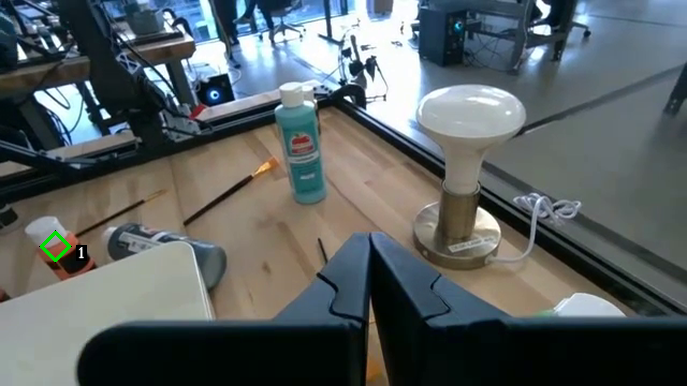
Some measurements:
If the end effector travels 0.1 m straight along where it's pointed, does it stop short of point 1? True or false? true
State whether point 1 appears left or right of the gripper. left
